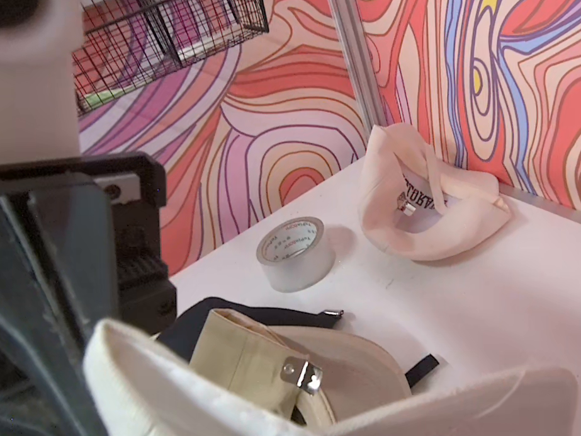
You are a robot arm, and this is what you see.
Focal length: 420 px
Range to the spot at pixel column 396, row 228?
roughly 55.2 cm
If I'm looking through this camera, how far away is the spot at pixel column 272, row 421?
roughly 11.0 cm
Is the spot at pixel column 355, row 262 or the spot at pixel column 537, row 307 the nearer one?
the spot at pixel column 537, row 307
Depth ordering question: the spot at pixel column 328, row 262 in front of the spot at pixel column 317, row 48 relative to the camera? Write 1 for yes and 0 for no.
1
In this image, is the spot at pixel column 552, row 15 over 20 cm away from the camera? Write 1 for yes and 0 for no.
1
